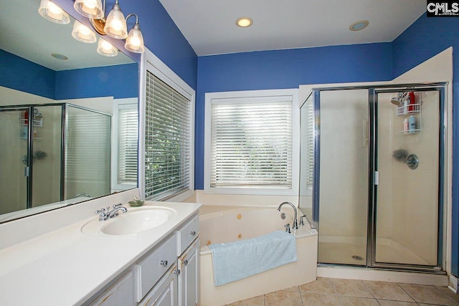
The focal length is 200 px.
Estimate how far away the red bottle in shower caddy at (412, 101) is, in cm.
212.7
